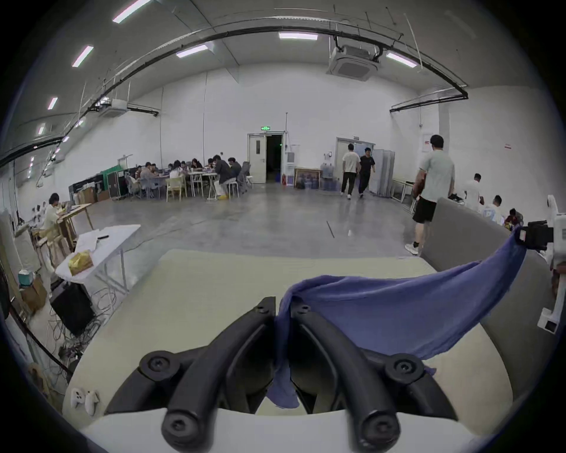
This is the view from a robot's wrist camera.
In this picture, how far from the camera is the point at x=309, y=249?

2.13 m

Quick one: the point at x=220, y=214 or the point at x=215, y=203, which is farther out from the camera?

the point at x=215, y=203

From where the camera sits, does the point at x=408, y=249 lie nearer than the point at x=327, y=260? Yes or no?

no

